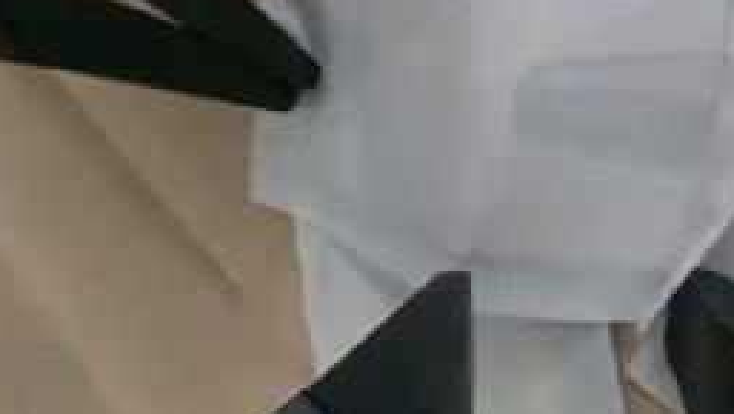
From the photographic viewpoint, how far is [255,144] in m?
0.159

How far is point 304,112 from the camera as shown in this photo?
6.00 inches

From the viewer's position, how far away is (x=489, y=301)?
0.128 metres

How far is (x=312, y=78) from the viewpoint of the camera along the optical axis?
14.9 centimetres

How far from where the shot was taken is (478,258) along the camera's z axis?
0.129 meters

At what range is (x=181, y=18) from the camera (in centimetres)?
14.1

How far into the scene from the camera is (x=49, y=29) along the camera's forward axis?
135 millimetres

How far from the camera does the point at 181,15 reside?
0.141m
